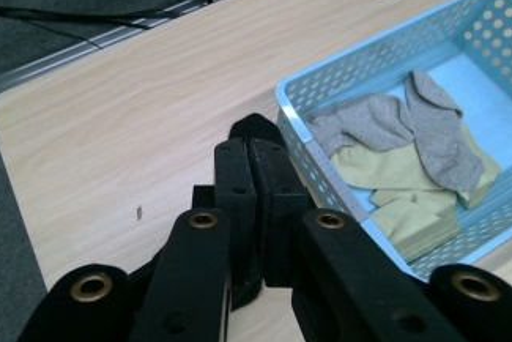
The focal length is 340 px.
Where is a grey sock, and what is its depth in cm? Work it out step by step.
Pixel: (452, 164)
Opposite edges: (416, 141), (458, 123)
Size in pixels = √((458 − 416)² + (141 − 123)²) = 46 px
Physical size ≈ 4.8 cm
Depth = focal length × physical size / size in pixels = 340 × 4.8 / 46 = 35.5 cm
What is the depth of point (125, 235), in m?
0.35
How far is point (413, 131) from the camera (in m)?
0.38
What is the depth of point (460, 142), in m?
0.36
